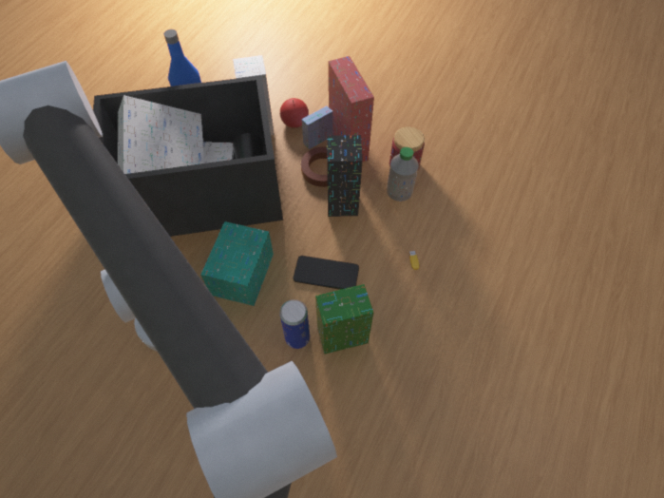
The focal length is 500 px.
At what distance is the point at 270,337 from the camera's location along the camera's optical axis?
1046mm

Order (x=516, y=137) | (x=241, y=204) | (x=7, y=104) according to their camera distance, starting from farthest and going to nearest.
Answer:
(x=516, y=137) > (x=241, y=204) > (x=7, y=104)

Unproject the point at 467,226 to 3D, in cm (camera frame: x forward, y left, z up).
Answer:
(119.5, -32.6, 5.4)

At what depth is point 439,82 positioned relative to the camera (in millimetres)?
1463

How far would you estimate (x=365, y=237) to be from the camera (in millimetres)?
1179

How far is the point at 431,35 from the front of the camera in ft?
5.17

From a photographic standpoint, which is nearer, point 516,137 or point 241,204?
point 241,204

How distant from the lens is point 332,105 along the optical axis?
1265mm

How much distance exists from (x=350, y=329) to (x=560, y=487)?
473 millimetres

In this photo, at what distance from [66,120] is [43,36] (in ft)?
4.08

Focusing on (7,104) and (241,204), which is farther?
(241,204)

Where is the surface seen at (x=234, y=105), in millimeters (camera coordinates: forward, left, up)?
(1192, 236, 346)

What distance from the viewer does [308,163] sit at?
1267 millimetres

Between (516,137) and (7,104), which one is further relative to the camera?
(516,137)

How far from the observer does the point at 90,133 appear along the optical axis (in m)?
0.63

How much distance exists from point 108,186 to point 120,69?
1.10 metres

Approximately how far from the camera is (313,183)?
125.5 cm

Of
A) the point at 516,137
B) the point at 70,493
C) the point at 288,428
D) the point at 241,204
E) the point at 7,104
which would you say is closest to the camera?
the point at 288,428

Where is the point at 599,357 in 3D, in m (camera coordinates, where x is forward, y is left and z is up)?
(1.024, -0.551, -0.224)

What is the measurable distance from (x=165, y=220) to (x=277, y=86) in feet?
1.87

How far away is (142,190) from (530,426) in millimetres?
907

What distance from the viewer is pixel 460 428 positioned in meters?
0.95

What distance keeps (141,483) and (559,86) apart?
1.46m
